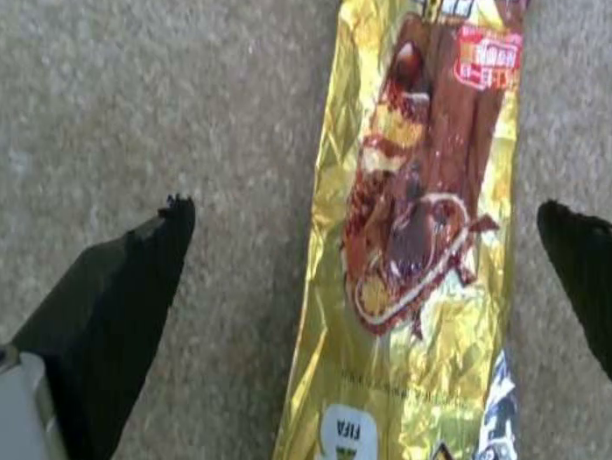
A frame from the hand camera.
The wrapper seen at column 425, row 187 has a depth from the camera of 13.8 centimeters.
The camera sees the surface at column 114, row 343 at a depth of 8.5 centimeters.
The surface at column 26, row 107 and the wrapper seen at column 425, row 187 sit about 12.6 centimeters from each other.
